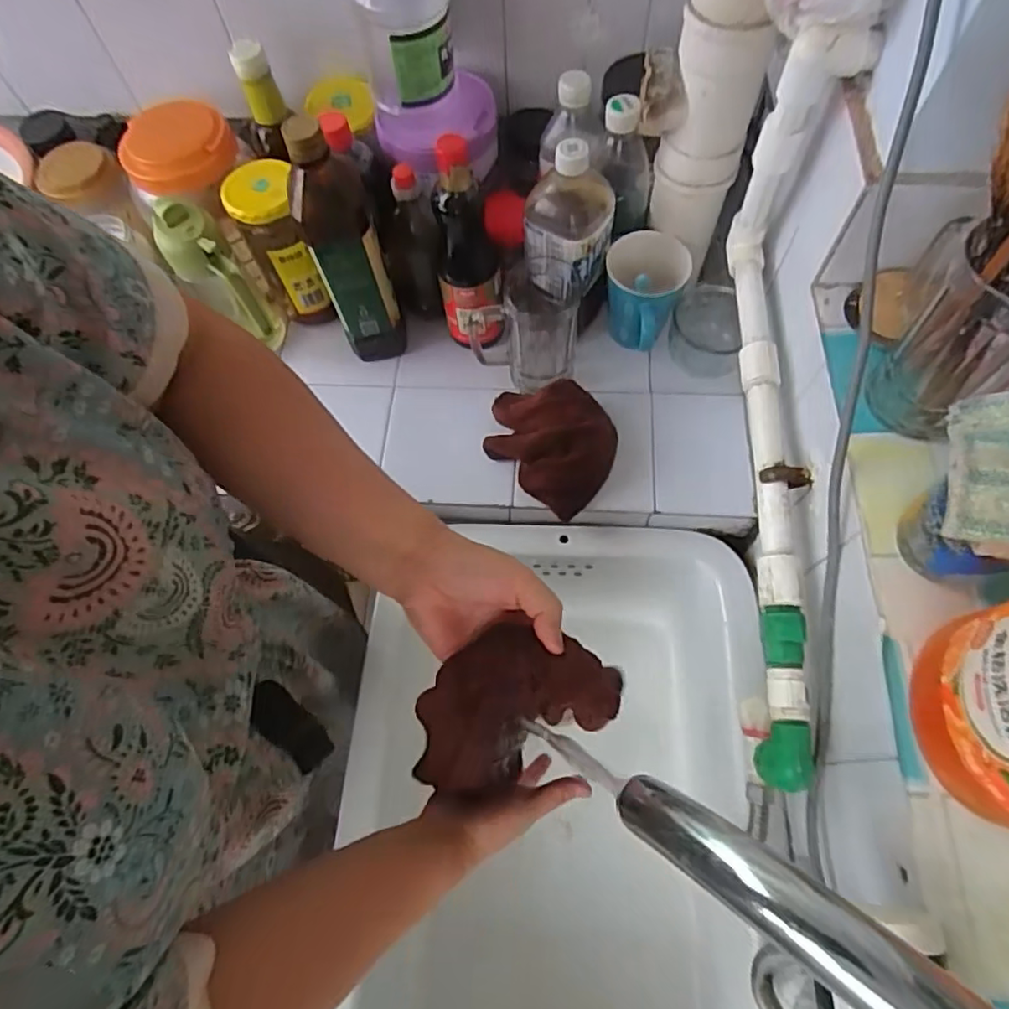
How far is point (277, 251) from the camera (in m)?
0.666
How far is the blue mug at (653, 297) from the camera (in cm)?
68.5
